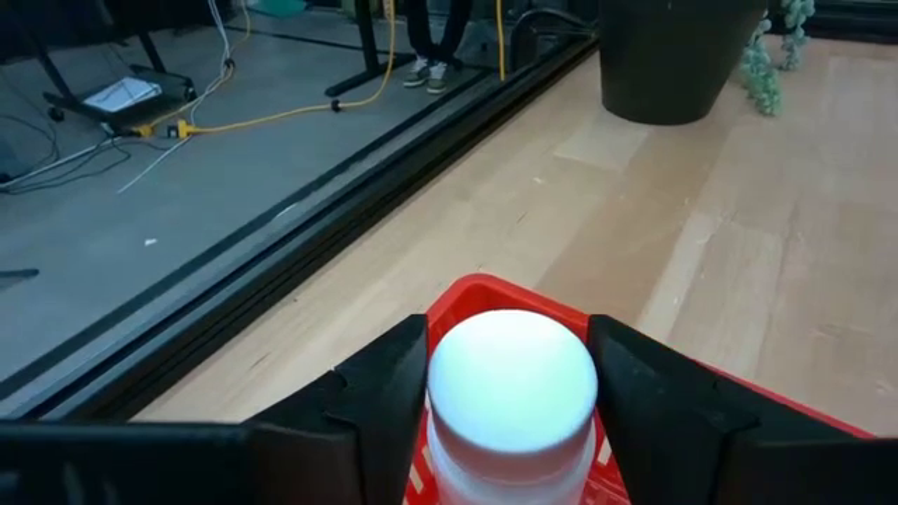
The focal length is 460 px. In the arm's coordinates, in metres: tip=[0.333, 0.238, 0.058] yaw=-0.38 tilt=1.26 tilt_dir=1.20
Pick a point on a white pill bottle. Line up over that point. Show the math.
White pill bottle: at (512, 382)
Spot straight below the gripper: (491, 468)
Offset right in the picture ≈ 0.001 m
Offset up in the picture ≈ -0.021 m, ignoring height (the point only appears above the landing spot because of the viewpoint)
Picture right, in the arm's axes = (cos(yaw), sin(yaw)) = (cos(-0.38), sin(-0.38)) = (0.929, -0.371)
Picture up, in the arm's axes = (-sin(yaw), cos(yaw)) = (0.371, 0.929)
Move = offset right * picture right + offset up * picture up = 0.001 * (0.929, -0.371) + (-0.021) * (0.371, 0.929) = (-0.007, -0.020) m
New position = tip + move = (0.333, 0.238) + (-0.007, -0.020) = (0.326, 0.218) m
Distance to move = sqrt((-0.007)^2 + (-0.020)^2) = 0.021 m
Already lined up (within 0.02 m)? 0.021 >= 0.02, so no
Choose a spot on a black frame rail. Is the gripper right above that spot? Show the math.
Black frame rail: at (323, 230)
Spot straight below the gripper: (491, 468)
Offset right in the picture ≈ -0.077 m
Offset up in the picture ≈ 0.111 m
Picture right, in the arm's axes = (cos(yaw), sin(yaw)) = (cos(-0.38), sin(-0.38)) = (0.929, -0.371)
Picture up, in the arm's axes = (-sin(yaw), cos(yaw)) = (0.371, 0.929)
Move = offset right * picture right + offset up * picture up = -0.077 * (0.929, -0.371) + 0.111 * (0.371, 0.929) = (-0.030, 0.132) m
New position = tip + move = (0.333, 0.238) + (-0.030, 0.132) = (0.303, 0.370) m
Distance to move = sqrt((-0.030)^2 + 0.132^2) = 0.135 m
Lined up (within 0.02 m)? 0.135 >= 0.02, so no
